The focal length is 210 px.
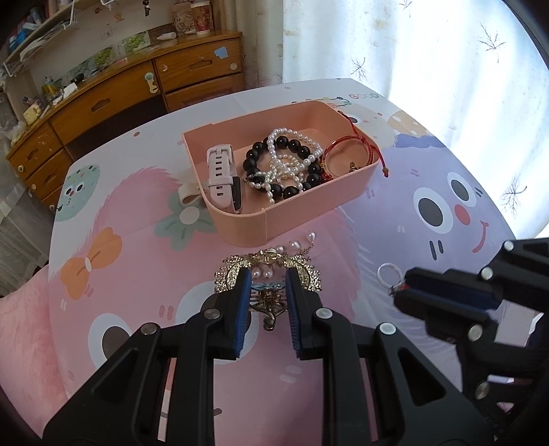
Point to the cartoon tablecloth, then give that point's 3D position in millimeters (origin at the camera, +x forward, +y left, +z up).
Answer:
(137, 274), at (166, 124, -56)

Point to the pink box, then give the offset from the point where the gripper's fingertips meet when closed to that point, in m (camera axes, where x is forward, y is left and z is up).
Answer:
[292,213], offset (0.036, -0.018, 0.037)

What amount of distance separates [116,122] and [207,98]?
39.4cm

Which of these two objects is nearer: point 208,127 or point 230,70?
point 208,127

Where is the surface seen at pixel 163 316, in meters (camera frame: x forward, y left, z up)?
(0.146, 0.089, -0.085)

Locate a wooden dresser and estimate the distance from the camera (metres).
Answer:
(137, 93), 0.577 metres

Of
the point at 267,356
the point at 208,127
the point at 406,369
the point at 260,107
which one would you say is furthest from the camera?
the point at 260,107

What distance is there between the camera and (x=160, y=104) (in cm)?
66.8

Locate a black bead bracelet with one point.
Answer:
[285,165]

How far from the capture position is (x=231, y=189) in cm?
16.1

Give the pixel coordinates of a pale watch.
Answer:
(221,172)

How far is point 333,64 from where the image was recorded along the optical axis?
0.452 m

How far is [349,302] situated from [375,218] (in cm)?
9.1

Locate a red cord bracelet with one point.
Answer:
(347,148)

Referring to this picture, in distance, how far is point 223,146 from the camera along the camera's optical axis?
164 millimetres

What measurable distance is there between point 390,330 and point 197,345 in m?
0.071

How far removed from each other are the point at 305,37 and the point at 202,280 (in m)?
0.584

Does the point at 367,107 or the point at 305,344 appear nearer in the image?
the point at 305,344

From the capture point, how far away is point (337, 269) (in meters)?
0.169

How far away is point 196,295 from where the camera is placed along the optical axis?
0.158 m

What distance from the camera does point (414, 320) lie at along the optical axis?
0.137 meters

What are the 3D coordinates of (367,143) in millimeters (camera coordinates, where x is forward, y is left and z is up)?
(196, -103, 75)

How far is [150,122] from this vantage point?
0.312m
